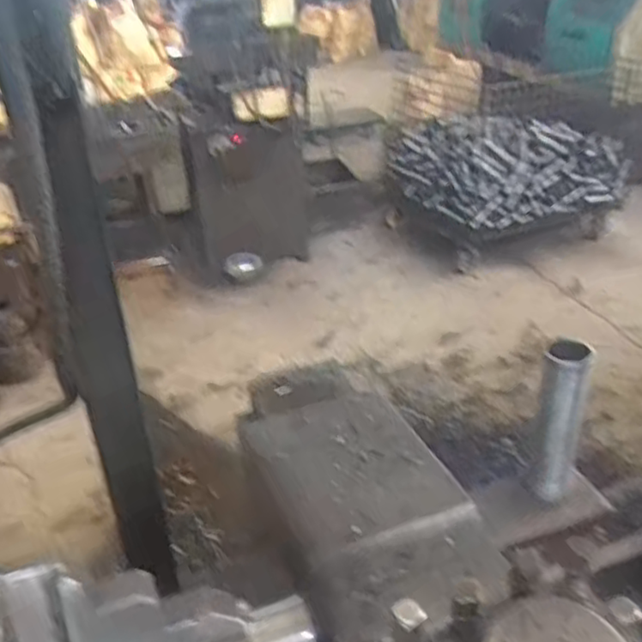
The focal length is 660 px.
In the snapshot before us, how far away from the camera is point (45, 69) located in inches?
28.30

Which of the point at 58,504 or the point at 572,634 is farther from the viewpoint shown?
the point at 58,504

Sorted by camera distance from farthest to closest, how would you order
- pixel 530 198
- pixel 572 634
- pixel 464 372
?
1. pixel 530 198
2. pixel 464 372
3. pixel 572 634

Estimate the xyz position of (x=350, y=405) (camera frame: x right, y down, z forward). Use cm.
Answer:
(3.6, 10.3, 80.7)

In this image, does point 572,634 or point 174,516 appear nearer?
point 572,634

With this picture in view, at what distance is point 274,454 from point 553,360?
1.058 ft

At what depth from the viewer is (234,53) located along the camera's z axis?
8.288ft

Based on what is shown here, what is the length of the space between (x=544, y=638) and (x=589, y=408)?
5.822ft

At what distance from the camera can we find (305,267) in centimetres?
293.6

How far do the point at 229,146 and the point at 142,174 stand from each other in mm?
395

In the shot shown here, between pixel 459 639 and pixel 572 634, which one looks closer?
pixel 572 634

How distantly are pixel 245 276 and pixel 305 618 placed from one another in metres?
2.477

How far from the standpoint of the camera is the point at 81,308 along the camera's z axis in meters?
0.898

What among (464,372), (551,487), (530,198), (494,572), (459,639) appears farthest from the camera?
(530,198)

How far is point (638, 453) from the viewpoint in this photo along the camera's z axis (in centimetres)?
197.5

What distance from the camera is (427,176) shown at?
2880mm

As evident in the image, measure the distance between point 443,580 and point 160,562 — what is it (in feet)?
1.754

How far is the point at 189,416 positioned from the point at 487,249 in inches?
56.29

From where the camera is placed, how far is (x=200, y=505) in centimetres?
198.1

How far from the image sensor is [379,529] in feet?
2.164

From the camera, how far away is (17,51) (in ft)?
2.277

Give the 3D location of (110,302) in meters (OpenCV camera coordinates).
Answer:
(-0.289, -0.025, 0.906)

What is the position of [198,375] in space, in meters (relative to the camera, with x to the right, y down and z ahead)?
(-0.482, 0.215, 2.609)
